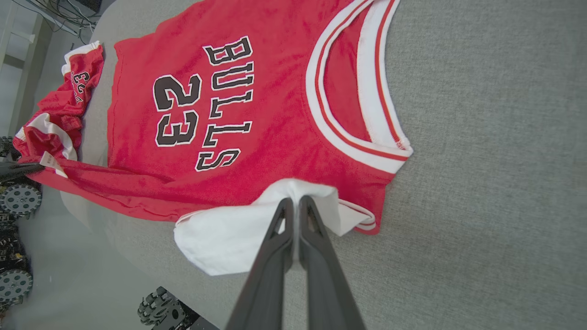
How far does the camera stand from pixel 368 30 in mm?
192

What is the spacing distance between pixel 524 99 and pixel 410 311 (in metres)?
0.16

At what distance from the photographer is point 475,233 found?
146mm

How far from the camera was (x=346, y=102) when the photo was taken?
192mm

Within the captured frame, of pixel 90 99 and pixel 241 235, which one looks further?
pixel 90 99

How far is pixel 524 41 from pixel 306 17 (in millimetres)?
174

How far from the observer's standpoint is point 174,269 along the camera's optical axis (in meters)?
0.28

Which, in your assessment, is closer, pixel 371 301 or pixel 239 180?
pixel 371 301

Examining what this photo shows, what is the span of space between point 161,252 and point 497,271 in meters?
0.33

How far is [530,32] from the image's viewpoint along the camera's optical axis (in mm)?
150

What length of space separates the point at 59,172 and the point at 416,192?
39.2 centimetres

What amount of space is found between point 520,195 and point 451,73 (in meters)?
0.10

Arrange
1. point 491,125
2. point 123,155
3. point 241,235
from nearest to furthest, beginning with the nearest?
point 241,235 → point 491,125 → point 123,155

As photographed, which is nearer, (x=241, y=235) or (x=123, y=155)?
(x=241, y=235)

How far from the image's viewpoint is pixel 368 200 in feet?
0.57

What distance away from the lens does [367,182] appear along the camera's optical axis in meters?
0.17

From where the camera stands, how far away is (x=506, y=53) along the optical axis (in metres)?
0.15

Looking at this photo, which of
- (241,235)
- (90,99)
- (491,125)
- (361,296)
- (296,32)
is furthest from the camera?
(90,99)

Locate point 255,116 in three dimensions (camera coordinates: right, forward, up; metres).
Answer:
(-0.038, 0.228, 0.047)

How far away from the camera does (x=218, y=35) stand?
10.34 inches

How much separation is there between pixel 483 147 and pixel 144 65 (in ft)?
1.36

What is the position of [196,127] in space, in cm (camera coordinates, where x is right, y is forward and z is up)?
(-11.3, 26.5, 4.3)

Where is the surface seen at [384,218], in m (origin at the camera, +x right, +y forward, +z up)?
(0.068, 0.170, -0.041)
